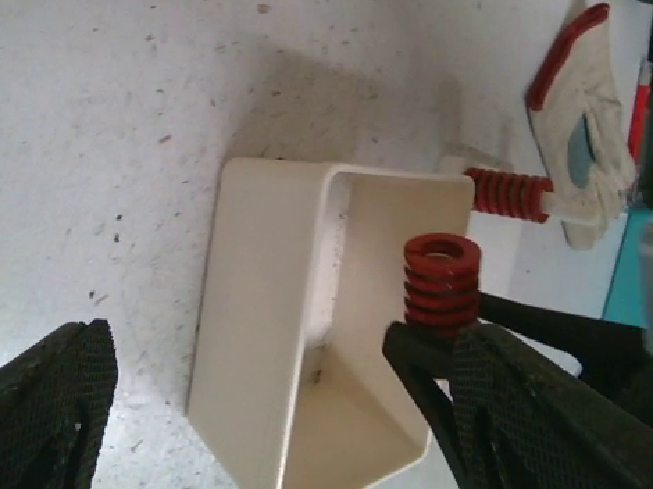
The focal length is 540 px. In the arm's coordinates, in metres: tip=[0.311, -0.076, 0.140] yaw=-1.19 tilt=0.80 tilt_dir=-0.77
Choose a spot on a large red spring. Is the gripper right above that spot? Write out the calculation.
Large red spring: pixel (441, 284)
Where the gripper would land: (31, 218)
Gap right in the picture ≈ 0.109 m
Gap up in the picture ≈ -0.025 m
Picture right, in the arm's axes = (cos(yaw), sin(yaw)) = (cos(-1.19), sin(-1.19)) = (0.372, -0.928)
Picture up, in the arm's axes = (-sin(yaw), cos(yaw)) = (0.928, 0.372)
Move = gap right · picture right + gap up · picture up = 0.109 · (0.372, -0.928) + (-0.025) · (0.928, 0.372) = (0.017, -0.110) m
Goal = tip + move = (0.311, -0.076) + (0.017, -0.110) = (0.328, -0.186) m
Length of the move = √(0.017² + (-0.110)²) = 0.111 m
Lined up (within 0.02 m)? 0.111 ≥ 0.02, so no
